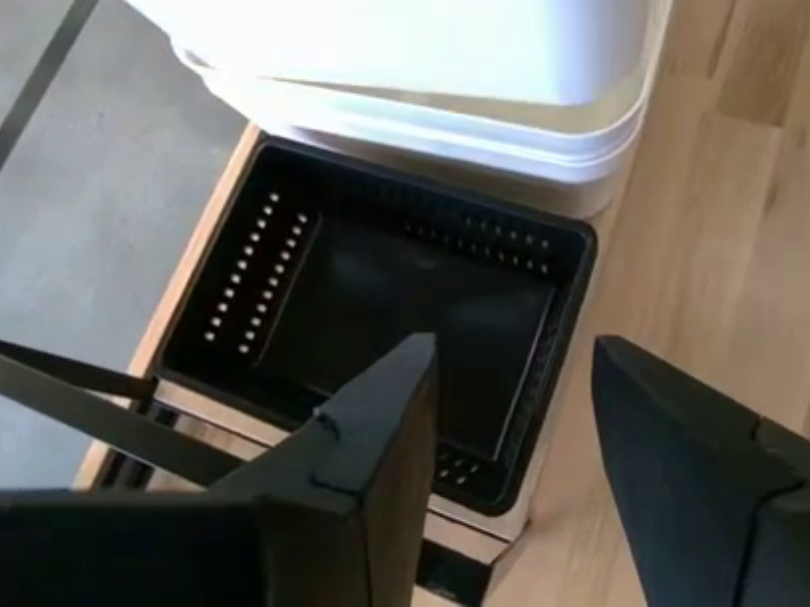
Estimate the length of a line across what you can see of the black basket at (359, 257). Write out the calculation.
Real size ≈ 15.7 cm
Edge pixels: (207, 252), (556, 376)
Apparent size = √((556 - 207)² + (376 - 252)²) = 370 px
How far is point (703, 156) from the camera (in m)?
0.363
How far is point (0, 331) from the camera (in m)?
1.416
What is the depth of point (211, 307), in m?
0.282
